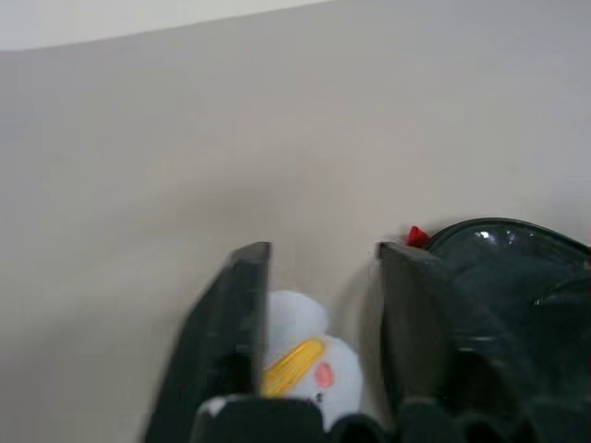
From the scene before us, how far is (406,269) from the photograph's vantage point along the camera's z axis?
8.6cm

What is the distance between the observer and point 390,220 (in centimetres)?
19.3

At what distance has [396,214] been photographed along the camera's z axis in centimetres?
19.6

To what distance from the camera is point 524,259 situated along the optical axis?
0.192 m

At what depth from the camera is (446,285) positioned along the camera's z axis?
0.074 metres

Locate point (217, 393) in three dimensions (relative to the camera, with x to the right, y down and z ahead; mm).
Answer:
(-15, 33, 69)

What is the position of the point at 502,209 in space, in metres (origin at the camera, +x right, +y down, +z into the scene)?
(0.121, -0.008, 0.211)

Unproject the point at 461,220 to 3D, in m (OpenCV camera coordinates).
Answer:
(0.092, -0.002, 0.201)

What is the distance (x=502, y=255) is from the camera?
19.3 centimetres

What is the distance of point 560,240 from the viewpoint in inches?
7.92

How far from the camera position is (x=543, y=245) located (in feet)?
0.651

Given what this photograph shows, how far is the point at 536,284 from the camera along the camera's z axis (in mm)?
186

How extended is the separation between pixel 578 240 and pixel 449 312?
190mm
